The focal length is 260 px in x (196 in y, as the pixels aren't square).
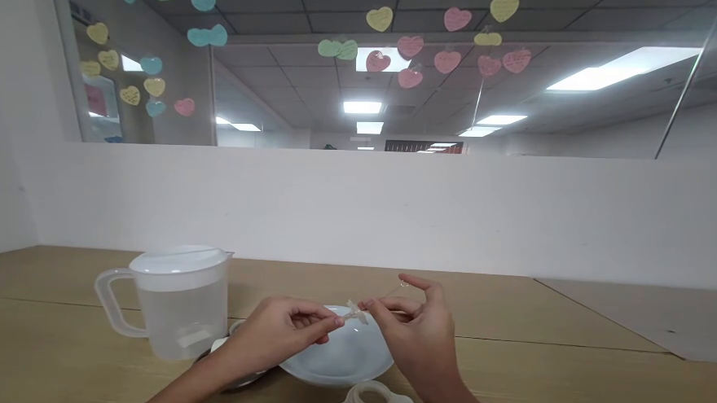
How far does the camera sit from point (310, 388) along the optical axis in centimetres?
31.1

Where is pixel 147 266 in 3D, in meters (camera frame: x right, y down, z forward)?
(-0.308, 0.125, 0.332)

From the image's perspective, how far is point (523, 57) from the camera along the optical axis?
849mm

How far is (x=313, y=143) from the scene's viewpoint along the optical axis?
5.463 m

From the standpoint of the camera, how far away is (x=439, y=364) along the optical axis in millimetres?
189

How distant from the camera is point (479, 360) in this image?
451 millimetres

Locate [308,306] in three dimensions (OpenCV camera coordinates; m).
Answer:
(-0.049, 0.135, 0.232)

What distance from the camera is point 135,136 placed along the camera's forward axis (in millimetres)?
1789

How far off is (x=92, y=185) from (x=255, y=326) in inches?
52.52

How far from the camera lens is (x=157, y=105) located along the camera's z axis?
89.7cm

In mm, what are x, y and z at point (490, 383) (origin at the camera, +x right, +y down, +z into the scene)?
(206, 380, 391)

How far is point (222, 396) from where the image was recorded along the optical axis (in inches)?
11.46

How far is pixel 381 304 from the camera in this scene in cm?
24.2
